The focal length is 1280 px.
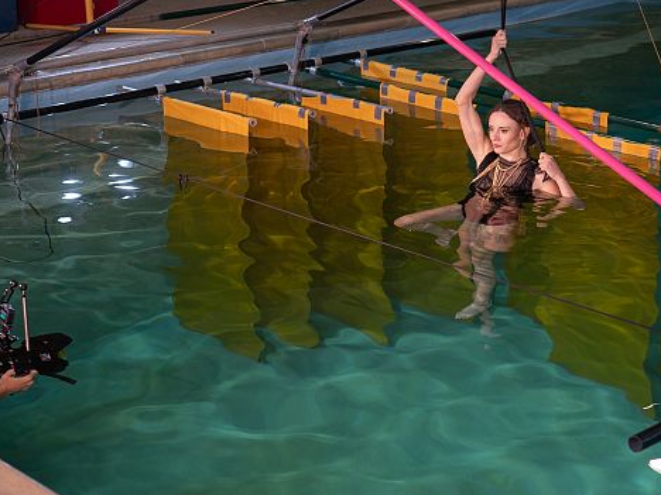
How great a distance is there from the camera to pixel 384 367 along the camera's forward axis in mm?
6111

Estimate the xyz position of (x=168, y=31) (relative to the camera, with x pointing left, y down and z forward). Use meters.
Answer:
(1.59, -2.12, 12.45)

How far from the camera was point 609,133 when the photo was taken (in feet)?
32.1

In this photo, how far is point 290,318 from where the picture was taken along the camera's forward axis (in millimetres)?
6650

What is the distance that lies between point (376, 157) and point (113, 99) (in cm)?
193

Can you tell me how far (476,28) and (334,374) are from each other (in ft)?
27.6

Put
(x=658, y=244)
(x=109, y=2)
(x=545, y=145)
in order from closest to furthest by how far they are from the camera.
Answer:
(x=658, y=244) → (x=545, y=145) → (x=109, y=2)

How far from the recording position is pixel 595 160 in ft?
29.5

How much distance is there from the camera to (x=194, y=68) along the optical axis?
11.8 meters

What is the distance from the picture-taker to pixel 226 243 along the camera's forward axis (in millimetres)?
7695

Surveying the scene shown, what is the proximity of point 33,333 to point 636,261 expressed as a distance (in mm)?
3379

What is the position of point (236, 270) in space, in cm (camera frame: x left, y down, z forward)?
(53, 13, 728)

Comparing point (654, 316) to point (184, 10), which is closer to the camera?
point (654, 316)

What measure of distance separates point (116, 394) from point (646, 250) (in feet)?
10.9

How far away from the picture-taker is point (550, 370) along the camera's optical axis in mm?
6080

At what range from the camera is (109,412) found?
571 cm

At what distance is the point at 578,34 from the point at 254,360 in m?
8.84

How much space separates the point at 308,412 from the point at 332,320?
0.98 m

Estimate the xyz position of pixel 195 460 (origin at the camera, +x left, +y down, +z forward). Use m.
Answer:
(0.56, 0.88, 5.31)

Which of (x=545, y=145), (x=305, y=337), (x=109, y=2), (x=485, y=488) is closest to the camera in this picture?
(x=485, y=488)

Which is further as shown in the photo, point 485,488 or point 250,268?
point 250,268

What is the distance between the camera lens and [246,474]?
17.0 feet

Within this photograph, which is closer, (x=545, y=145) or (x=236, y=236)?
(x=236, y=236)
